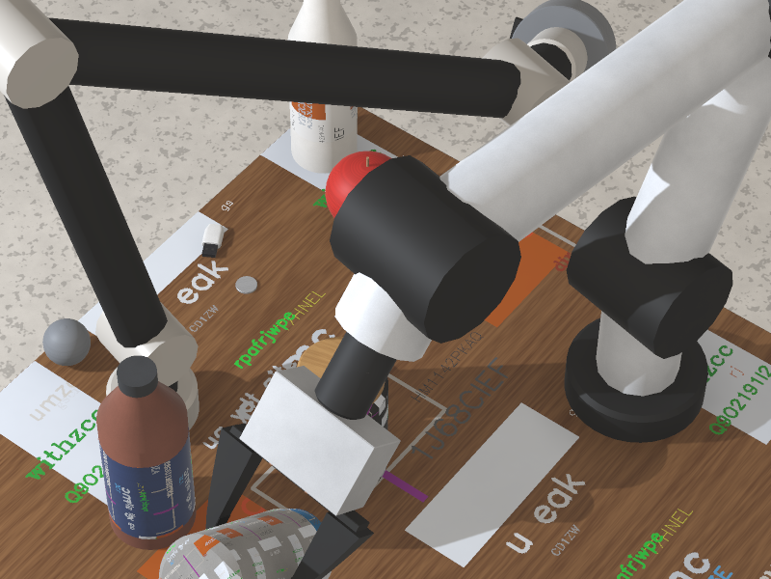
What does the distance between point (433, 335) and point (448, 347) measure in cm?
42.4

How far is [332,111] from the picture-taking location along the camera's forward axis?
2.137 meters

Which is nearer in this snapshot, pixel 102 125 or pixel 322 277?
pixel 322 277

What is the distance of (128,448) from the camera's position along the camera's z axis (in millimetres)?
1833

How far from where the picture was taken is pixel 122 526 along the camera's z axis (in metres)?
1.918

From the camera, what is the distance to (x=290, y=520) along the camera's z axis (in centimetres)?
177.3

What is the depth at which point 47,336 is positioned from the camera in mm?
2028

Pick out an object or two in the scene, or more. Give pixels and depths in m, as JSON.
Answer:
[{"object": "bottle", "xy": [146, 457], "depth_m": 1.838}, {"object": "coin", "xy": [246, 285], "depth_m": 2.107}]

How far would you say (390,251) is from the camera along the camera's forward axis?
1630mm

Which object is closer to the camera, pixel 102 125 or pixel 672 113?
pixel 672 113

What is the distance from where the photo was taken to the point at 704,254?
6.198 ft

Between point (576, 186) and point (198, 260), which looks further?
point (198, 260)

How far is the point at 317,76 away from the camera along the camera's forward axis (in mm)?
1744

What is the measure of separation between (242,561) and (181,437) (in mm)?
184

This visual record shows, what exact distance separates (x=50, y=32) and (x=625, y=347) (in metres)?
0.576

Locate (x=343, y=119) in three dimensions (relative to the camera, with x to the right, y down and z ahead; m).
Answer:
(-0.037, -0.150, 2.151)

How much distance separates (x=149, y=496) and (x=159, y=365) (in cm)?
11.1

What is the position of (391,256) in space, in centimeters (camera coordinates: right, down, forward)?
(0.4, -2.2, 162.9)
